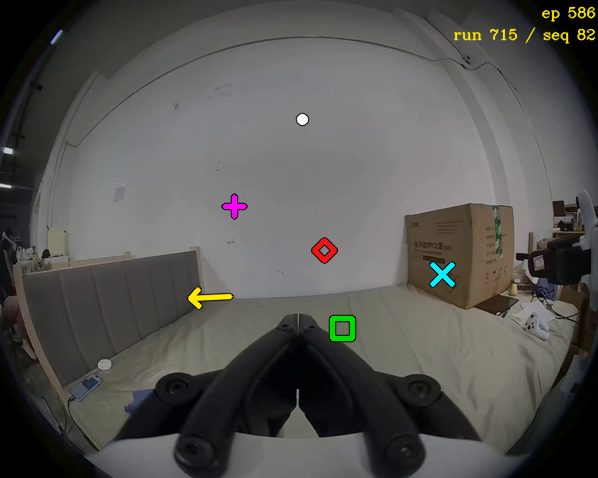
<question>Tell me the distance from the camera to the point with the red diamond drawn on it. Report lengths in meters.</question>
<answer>1.165</answer>
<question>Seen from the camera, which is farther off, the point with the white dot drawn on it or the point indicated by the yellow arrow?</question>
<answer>point with the white dot drawn on it</answer>
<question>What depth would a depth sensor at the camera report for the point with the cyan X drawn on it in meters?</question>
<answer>0.763</answer>
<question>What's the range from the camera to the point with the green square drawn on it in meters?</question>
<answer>0.659</answer>
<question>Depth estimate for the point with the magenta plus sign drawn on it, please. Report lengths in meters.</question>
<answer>1.172</answer>
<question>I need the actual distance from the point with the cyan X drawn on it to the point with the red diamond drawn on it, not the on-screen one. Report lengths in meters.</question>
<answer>0.758</answer>
